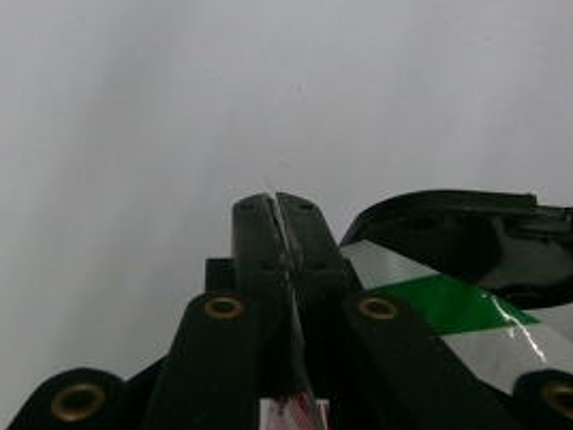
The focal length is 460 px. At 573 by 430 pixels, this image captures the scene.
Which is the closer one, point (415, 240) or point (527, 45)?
point (415, 240)

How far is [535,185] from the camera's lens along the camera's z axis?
0.265m

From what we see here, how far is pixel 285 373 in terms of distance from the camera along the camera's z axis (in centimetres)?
8.3

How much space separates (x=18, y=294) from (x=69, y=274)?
29mm

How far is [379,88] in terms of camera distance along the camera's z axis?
266 millimetres

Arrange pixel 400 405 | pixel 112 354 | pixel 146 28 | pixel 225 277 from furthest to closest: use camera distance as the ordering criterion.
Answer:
pixel 146 28 > pixel 112 354 > pixel 225 277 > pixel 400 405

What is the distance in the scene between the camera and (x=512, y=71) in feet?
0.897

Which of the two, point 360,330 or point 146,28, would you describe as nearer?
point 360,330

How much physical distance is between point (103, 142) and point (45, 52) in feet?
0.216

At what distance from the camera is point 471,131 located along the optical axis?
267mm

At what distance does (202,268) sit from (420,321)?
18.2 cm

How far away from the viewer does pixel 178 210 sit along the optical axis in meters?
0.246

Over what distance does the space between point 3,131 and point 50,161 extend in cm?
3.3

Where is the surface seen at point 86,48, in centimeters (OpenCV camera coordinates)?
(-11.6, -9.7, 25.3)

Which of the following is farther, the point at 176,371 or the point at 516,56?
the point at 516,56

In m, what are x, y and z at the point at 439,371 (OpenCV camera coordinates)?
(0.019, 0.020, 0.062)

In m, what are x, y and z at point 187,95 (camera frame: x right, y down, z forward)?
(-0.056, -0.068, 0.255)

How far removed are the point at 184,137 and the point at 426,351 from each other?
0.209 m

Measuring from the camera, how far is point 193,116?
0.832 ft

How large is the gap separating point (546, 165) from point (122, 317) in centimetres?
24.1

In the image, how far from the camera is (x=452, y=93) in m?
0.269

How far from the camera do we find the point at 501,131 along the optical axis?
0.268 meters

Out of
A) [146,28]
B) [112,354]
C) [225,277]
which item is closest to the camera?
[225,277]
